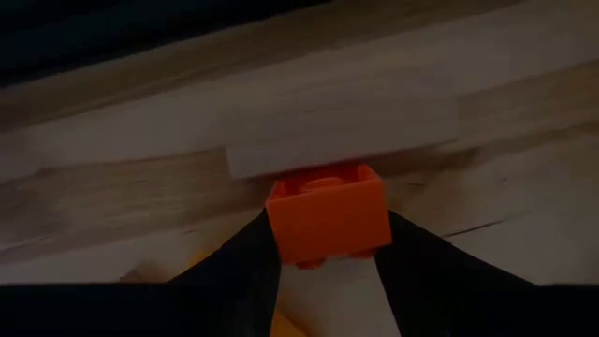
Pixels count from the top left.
how wide the small orange studded plastic brick is?
A. 1.3 inches B. 0.6 inches C. 0.3 inches
Answer: A
How far away from the viewer does the small orange studded plastic brick sit?
A. 3.3 inches B. 2.0 inches C. 0.8 inches D. 1.2 inches
Answer: A
